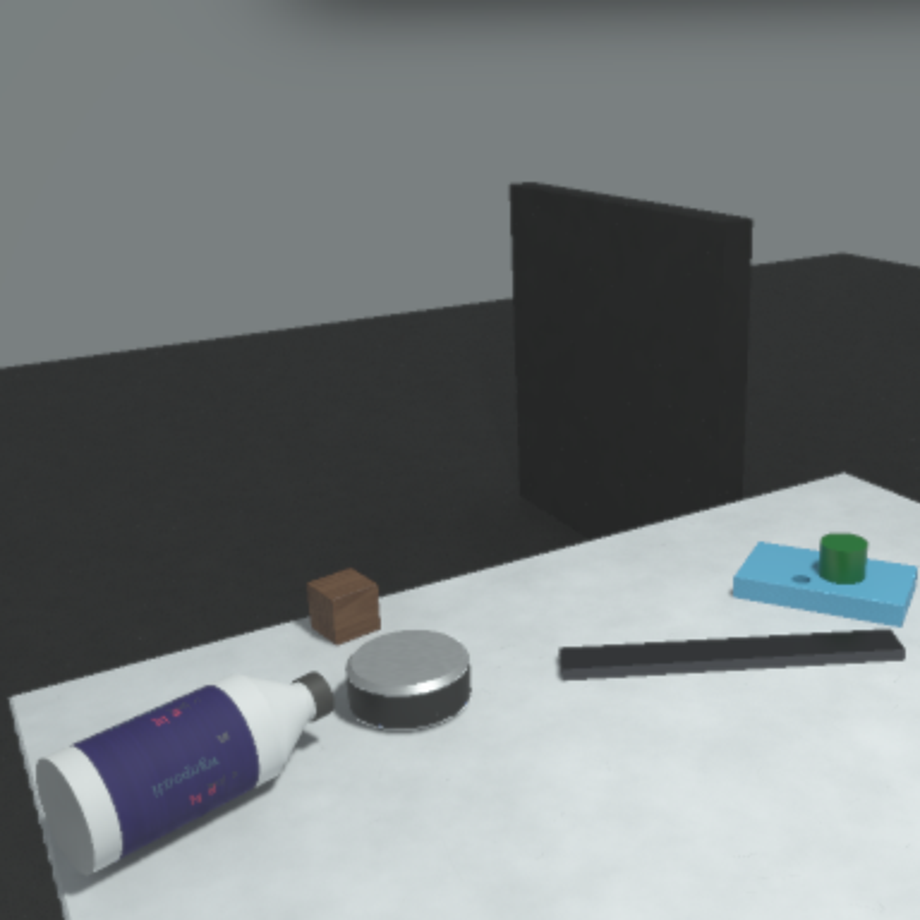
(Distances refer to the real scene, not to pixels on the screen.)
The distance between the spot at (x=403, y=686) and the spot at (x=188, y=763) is 15 cm.
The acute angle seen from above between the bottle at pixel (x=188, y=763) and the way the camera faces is 49°.
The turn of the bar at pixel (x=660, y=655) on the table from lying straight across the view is 0°.
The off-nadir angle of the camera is 70°.
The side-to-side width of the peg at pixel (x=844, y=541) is 4 cm.
